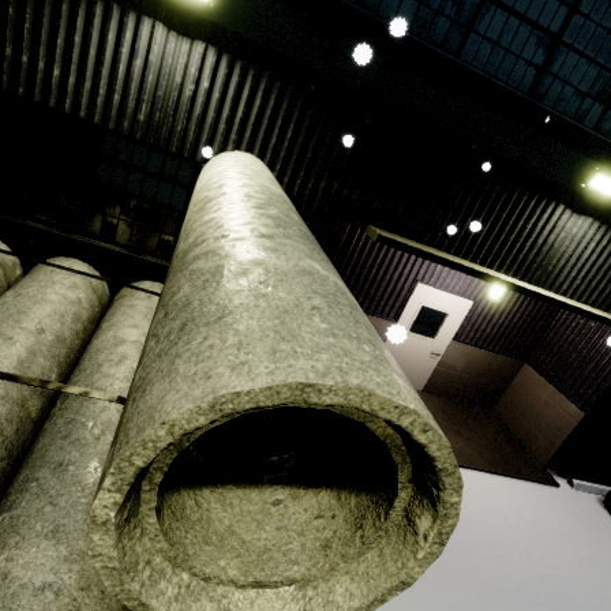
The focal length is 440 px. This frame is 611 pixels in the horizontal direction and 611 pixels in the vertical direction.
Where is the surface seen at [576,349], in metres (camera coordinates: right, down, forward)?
(5.85, 0.98, 9.53)

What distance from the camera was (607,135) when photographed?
669 centimetres

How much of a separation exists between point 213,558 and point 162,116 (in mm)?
5318

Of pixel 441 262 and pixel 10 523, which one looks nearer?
pixel 10 523

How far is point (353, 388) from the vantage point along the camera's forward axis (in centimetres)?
104

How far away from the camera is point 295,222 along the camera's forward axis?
2727 mm

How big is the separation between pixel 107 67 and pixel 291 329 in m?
5.33

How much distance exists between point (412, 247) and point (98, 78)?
442cm

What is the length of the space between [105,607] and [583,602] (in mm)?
7026

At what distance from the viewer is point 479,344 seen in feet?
33.6

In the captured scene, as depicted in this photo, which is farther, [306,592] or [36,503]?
[36,503]

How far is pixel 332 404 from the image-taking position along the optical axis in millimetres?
1047

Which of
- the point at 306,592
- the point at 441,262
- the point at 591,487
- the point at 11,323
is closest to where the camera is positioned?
the point at 306,592

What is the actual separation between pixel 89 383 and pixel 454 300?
309 inches

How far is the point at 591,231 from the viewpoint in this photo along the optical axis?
23.4 ft

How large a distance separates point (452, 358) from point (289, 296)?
31.3 feet

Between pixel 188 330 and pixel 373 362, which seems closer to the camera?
pixel 373 362

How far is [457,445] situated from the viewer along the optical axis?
884 centimetres

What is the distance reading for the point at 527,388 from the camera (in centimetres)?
1041

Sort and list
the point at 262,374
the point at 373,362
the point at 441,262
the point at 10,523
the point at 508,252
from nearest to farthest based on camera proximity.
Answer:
the point at 262,374 → the point at 373,362 → the point at 10,523 → the point at 441,262 → the point at 508,252

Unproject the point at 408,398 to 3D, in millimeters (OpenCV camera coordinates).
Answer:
(269, 248, 1139)

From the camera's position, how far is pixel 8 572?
2.21m

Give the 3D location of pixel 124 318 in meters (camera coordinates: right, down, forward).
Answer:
(-2.09, 0.16, 4.99)
